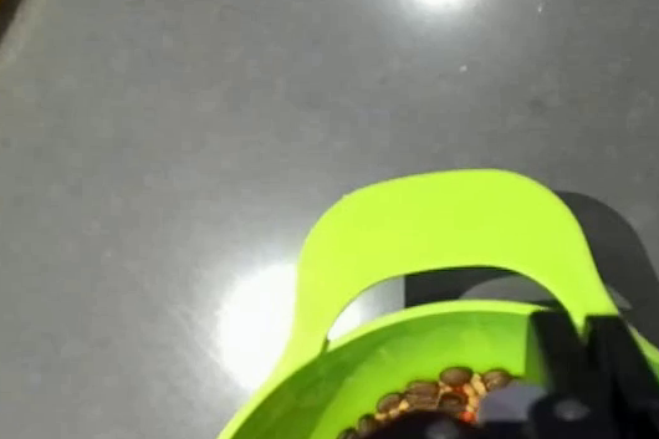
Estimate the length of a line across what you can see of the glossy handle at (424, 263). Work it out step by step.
Real size ≈ 8.4 cm
Endpoints: (296, 285), (583, 237)
Size in the image = √((583 − 296)² + (285 − 237)²) = 291 px
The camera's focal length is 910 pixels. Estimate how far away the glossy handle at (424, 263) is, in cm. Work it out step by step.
Distance = focal length × real size ÷ size in the image = 910 × 8.4 ÷ 291 = 26.3 cm
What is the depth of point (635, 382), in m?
0.140
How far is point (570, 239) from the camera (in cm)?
26.1
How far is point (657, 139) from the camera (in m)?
0.348
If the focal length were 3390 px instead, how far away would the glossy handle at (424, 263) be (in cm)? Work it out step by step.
Distance = focal length × real size ÷ size in the image = 3390 × 8.4 ÷ 291 = 97.9 cm
